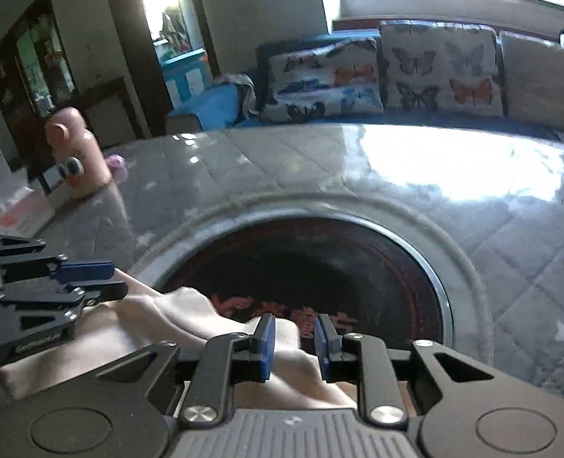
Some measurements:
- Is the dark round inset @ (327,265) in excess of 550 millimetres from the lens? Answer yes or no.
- no
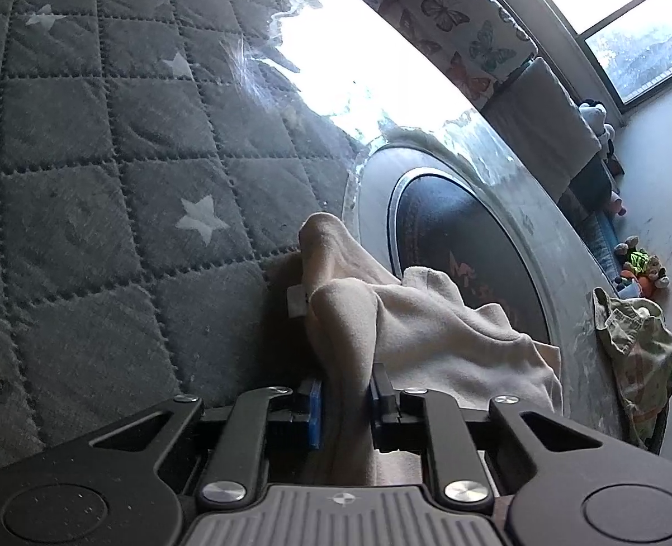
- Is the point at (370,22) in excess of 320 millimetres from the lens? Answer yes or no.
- yes
